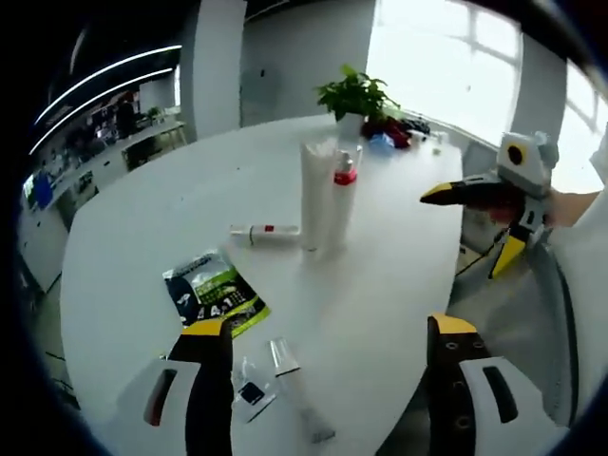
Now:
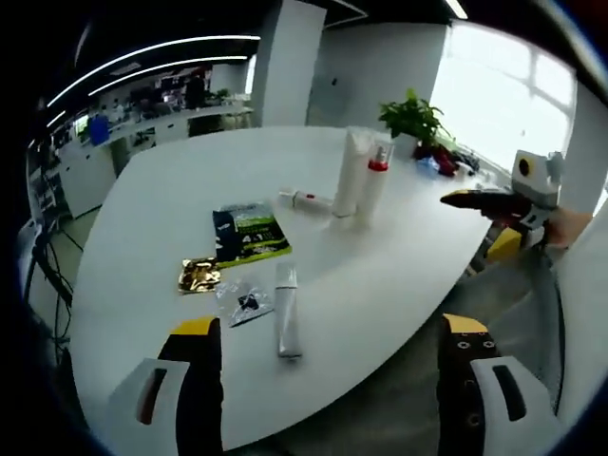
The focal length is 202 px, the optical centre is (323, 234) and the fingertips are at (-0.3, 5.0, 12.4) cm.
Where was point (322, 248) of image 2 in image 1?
[302, 294]
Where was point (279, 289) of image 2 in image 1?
[281, 376]
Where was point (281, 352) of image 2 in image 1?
[313, 439]
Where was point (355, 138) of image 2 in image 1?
[312, 150]
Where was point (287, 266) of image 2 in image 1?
[277, 342]
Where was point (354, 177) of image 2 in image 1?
[322, 201]
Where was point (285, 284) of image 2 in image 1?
[285, 368]
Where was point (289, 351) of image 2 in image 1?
[319, 433]
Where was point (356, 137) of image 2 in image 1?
[313, 149]
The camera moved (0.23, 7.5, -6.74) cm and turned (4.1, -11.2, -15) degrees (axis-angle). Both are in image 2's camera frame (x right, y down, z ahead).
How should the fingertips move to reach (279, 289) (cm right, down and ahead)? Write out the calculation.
In image 1: (281, 376)
Lens distortion: too large to triangulate
Depth ~ 22.6 cm
Right of the camera ~ -5.1 cm
Down from the camera ~ 6.4 cm
Offset = (right, down, depth) - fingertips = (-5.1, 6.4, 22.6) - (-0.3, 5.0, 12.4) = (-4.8, 1.4, 10.2) cm
Between the fingers? no
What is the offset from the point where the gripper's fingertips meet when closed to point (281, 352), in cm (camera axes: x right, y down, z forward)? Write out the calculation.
In image 1: (313, 439)
Lens distortion: too large to triangulate
Depth ~ 17.0 cm
Right of the camera ~ -4.1 cm
Down from the camera ~ 11.6 cm
Offset = (right, down, depth) - fingertips = (-4.1, 11.6, 17.0) - (-0.3, 5.0, 12.4) = (-3.8, 6.6, 4.6) cm
Between the fingers? no
